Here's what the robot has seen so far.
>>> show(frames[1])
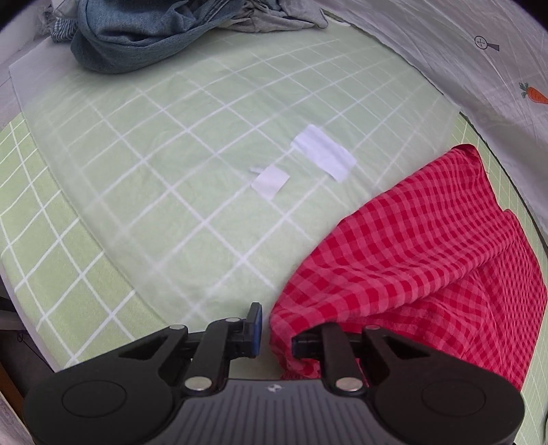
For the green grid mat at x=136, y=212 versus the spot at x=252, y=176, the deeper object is the spot at x=252, y=176.
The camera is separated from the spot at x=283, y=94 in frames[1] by 22.9 cm.
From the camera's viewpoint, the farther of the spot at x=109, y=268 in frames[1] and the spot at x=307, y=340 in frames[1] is the spot at x=109, y=268 in frames[1].
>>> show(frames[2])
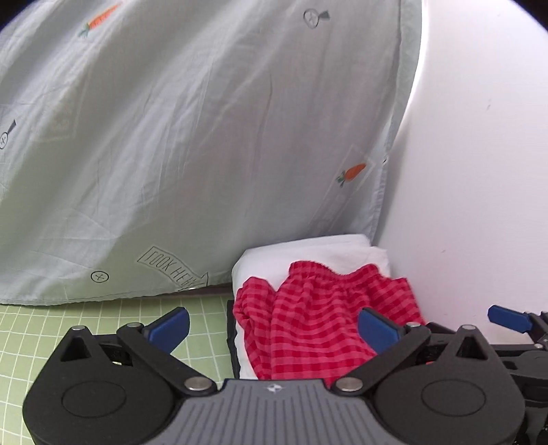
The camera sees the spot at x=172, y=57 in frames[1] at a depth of 21.6 cm.
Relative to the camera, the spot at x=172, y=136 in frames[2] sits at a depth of 27.0 cm.
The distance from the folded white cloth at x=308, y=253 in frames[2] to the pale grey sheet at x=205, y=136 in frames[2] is 21.3 cm.
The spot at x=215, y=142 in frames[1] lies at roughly 19.5 cm from the camera.
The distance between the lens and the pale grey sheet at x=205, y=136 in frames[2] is 28.3 cm.
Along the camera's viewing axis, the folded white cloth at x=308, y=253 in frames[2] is 36.6 cm out.
